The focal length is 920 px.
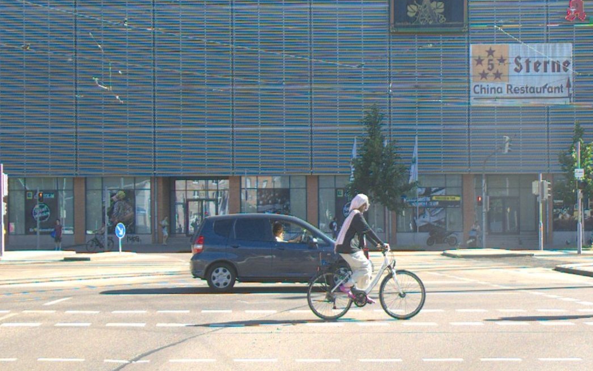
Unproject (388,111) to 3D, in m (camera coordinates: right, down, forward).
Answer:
(6.28, -4.79, 62.49)

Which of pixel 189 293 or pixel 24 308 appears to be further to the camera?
pixel 189 293

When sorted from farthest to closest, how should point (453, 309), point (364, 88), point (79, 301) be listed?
point (364, 88) > point (79, 301) > point (453, 309)

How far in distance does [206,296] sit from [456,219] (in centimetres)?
4663

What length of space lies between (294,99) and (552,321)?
166 ft

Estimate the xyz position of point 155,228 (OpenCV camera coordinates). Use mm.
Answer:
(-9695, 2823, 64105)

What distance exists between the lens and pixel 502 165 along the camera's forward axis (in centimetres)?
6156

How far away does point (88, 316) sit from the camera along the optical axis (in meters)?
14.0

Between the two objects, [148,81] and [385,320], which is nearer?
[385,320]

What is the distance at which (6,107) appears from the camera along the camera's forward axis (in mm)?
64774

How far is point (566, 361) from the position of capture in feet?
32.7

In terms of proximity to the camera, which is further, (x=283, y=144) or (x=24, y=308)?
(x=283, y=144)

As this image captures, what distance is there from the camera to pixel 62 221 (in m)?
64.9

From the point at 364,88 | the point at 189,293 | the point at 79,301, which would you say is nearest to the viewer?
the point at 79,301

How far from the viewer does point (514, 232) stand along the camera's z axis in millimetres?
63930

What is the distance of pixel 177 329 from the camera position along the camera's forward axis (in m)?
12.4

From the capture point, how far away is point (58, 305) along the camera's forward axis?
15837mm

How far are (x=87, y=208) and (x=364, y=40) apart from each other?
22.0m

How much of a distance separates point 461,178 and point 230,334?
170 ft

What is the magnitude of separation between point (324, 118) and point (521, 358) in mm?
53036

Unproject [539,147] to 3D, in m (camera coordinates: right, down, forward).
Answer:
(16.50, -2.49, 61.61)

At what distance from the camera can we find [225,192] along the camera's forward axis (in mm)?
66016

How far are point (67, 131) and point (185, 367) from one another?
5708 centimetres
